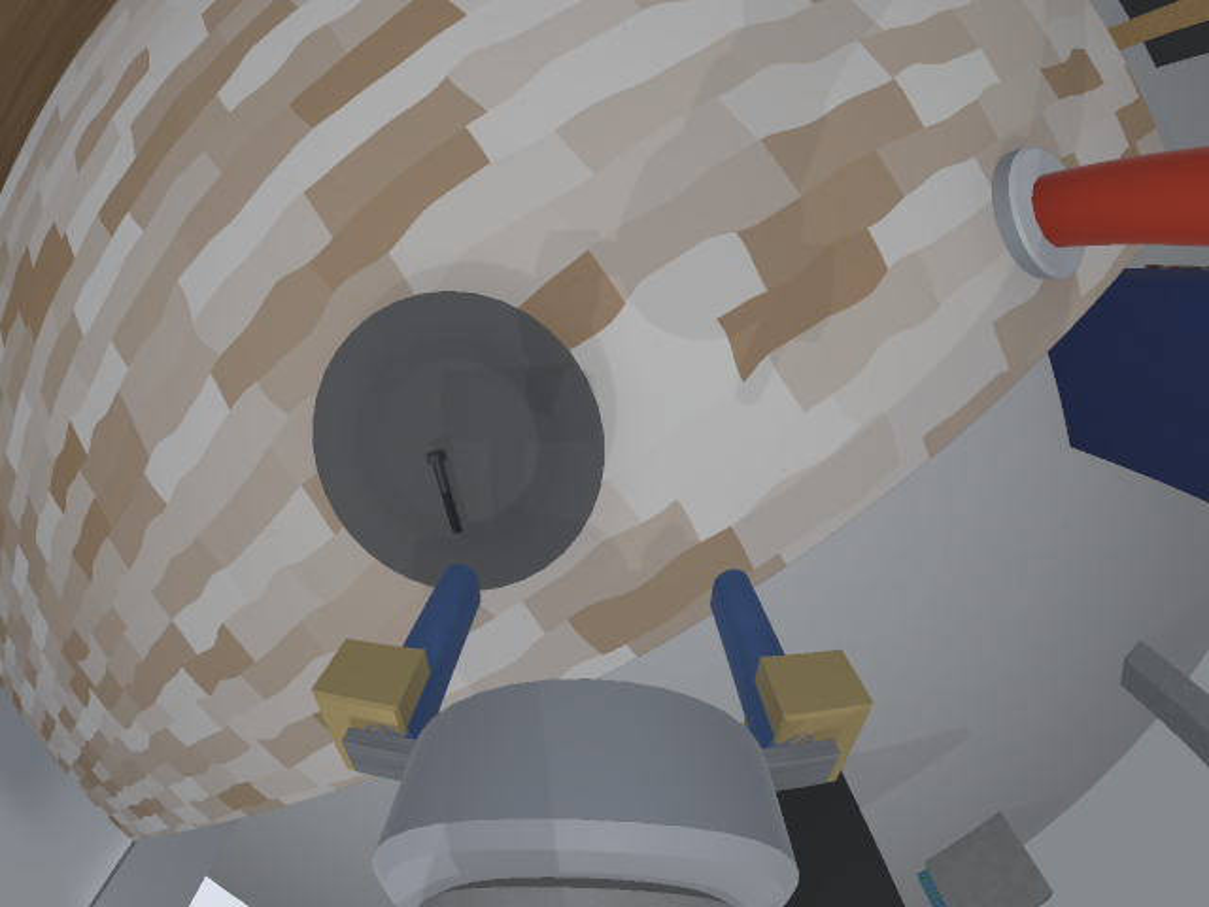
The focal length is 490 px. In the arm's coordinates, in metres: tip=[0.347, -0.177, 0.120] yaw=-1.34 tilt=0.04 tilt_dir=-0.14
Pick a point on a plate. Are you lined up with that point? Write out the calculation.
Plate: pixel (484, 426)
Going straight down, the gripper lands at: (596, 505)
Offset right in the picture ≈ -0.057 m
Offset up in the picture ≈ 0.042 m
Picture right, in the arm's axes = (cos(yaw), sin(yaw)) = (cos(-1.34), sin(-1.34)) = (0.229, -0.973)
Picture up, in the arm's axes = (-sin(yaw), cos(yaw)) = (0.973, 0.229)
Move = offset right × picture right + offset up × picture up = -0.057 × (0.229, -0.973) + 0.042 × (0.973, 0.229) = (0.028, 0.065) m
New position = tip + move = (0.347, -0.177) + (0.028, 0.065) = (0.375, -0.112) m
Distance to move = √(0.028² + 0.065²) = 0.071 m
Lined up (within 0.02 m)? 0.071 ≥ 0.02, so no
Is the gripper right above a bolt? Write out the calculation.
Bolt: pixel (444, 488)
Going straight down, the gripper lands at: (596, 505)
Offset right in the picture ≈ -0.077 m
Offset up in the picture ≈ 0.012 m
Picture right, in the arm's axes = (cos(yaw), sin(yaw)) = (cos(-1.34), sin(-1.34)) = (0.229, -0.973)
Picture up, in the arm's axes = (-sin(yaw), cos(yaw)) = (0.973, 0.229)
Move = offset right × picture right + offset up × picture up = -0.077 × (0.229, -0.973) + 0.012 × (0.973, 0.229) = (-0.006, 0.078) m
New position = tip + move = (0.347, -0.177) + (-0.006, 0.078) = (0.341, -0.099) m
Distance to move = √((-0.006)² + 0.078²) = 0.078 m
Lined up (within 0.02 m)? 0.078 ≥ 0.02, so no
